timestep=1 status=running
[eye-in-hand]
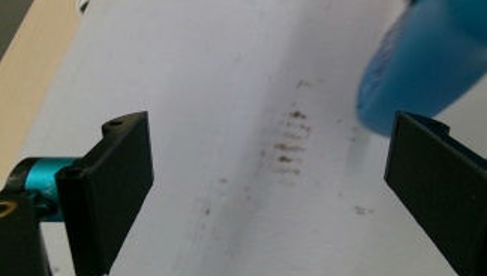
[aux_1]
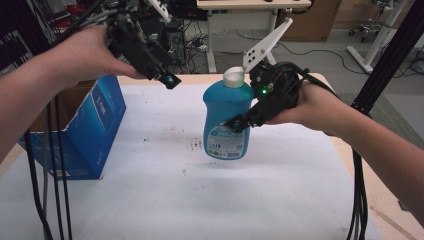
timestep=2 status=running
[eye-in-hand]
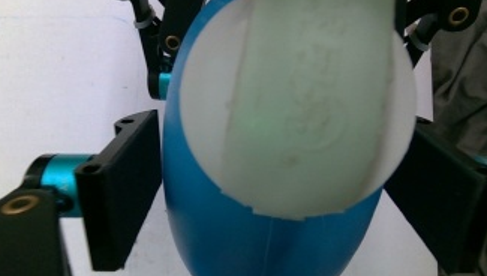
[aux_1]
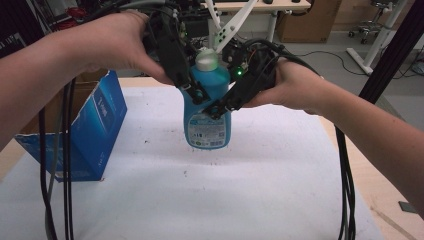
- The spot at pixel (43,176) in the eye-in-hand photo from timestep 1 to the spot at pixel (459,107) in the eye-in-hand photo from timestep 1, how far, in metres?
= 0.344
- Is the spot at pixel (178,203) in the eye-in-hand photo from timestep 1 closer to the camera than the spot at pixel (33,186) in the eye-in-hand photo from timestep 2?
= no
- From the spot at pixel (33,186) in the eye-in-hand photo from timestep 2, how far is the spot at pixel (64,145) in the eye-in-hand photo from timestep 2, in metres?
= 0.284
